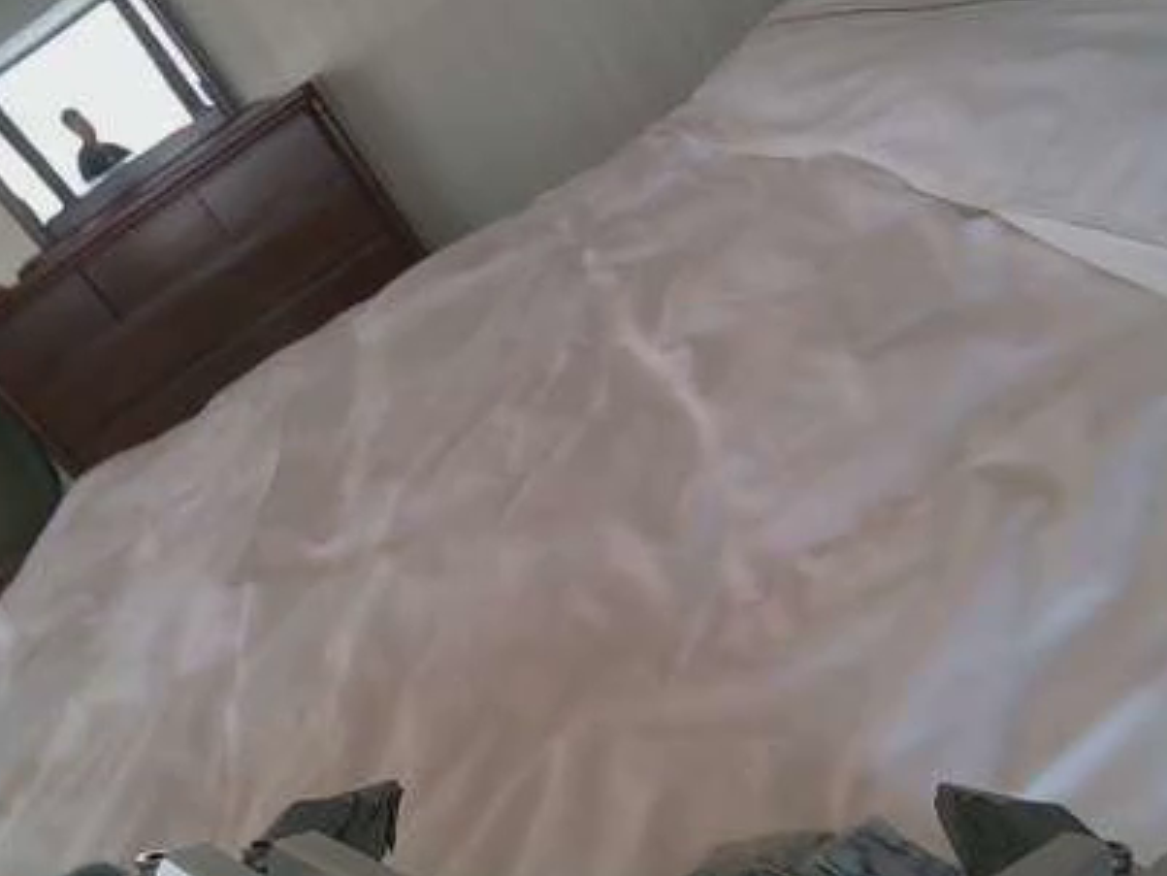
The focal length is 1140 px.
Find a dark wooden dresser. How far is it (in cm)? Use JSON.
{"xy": [263, 231], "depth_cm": 286.7}
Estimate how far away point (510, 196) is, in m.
3.396
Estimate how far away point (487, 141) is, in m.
3.325
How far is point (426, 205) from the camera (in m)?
3.364
